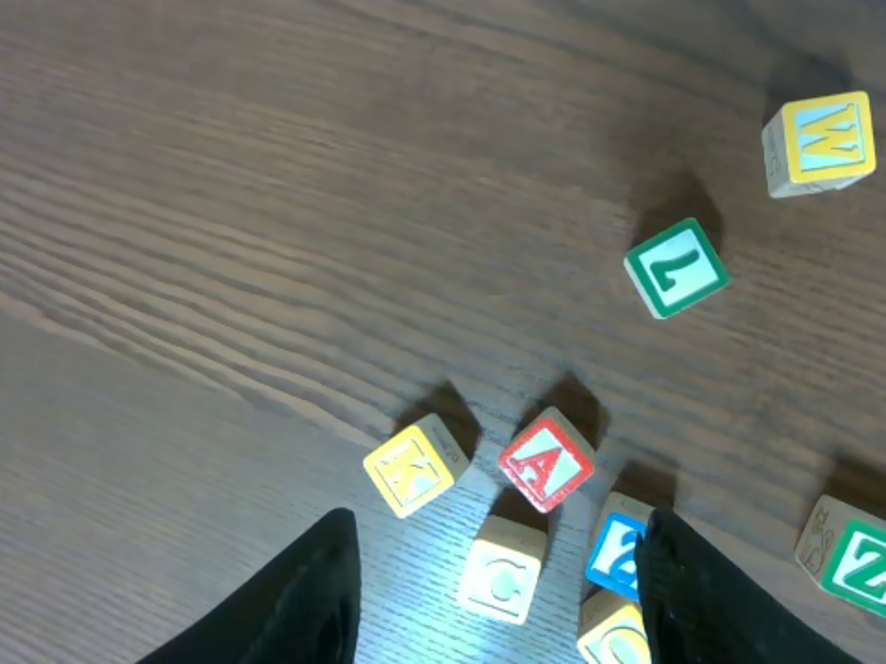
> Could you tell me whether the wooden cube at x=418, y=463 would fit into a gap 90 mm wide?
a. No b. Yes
b
